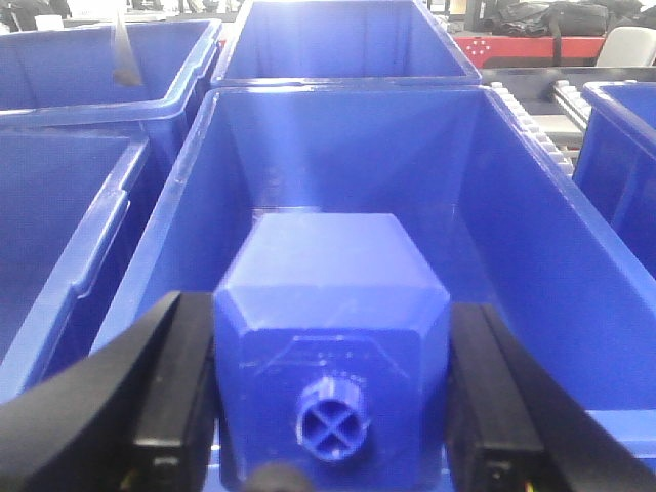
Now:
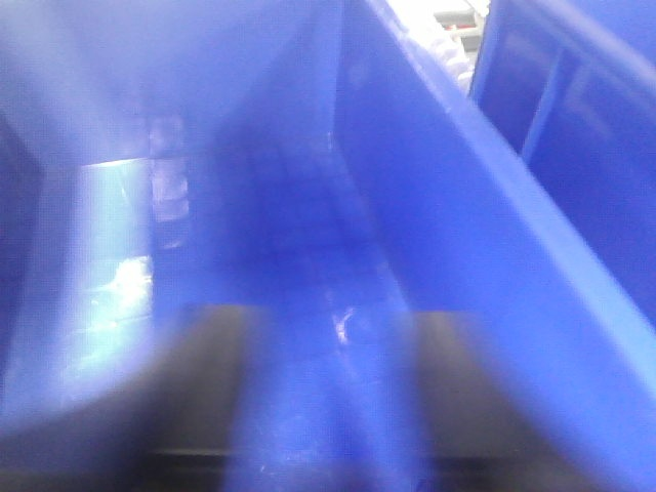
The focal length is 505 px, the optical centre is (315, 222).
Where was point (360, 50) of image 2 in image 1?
[487, 143]
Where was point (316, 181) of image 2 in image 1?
[442, 235]
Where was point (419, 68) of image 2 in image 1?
[531, 153]
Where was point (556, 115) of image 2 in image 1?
[634, 199]
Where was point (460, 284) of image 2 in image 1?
[550, 293]
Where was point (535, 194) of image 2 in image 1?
[601, 225]
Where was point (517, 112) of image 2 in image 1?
[606, 198]
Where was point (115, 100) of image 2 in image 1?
[311, 164]
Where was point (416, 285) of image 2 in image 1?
[518, 304]
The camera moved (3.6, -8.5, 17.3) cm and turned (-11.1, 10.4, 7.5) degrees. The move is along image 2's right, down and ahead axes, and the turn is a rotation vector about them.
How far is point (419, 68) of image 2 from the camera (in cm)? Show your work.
In image 1: (531, 153)
Lens distortion: small
With the camera's turn undone = (531, 153) rotated by (11.1, -10.4, -7.5) degrees = (420, 34)
Parallax in y = 34 - 68 = -34 px
Pixels from centre = 34 - 222 = -188 px
Depth = (focal length · move down - pixels from centre · move ahead) / parallax = (505 · (-8.5) - (-188) · 17.3) / (-34) = (-4292.5 - (-3252.4)) / (-34) = -1040.1 / (-34) = 30.6 cm
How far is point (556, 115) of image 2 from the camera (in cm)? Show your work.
In image 1: (634, 199)
Lens distortion: small
With the camera's turn undone = (634, 199) rotated by (11.1, -10.4, -7.5) degrees = (515, 72)
Parallax in y = 72 - 115 = -43 px
Pixels from centre = 72 - 222 = -150 px
Depth = (focal length · move down - pixels from centre · move ahead) / parallax = (505 · (-8.5) - (-150) · 17.3) / (-43) = (-4292.5 - (-2595)) / (-43) = -1697.5 / (-43) = 39.5 cm
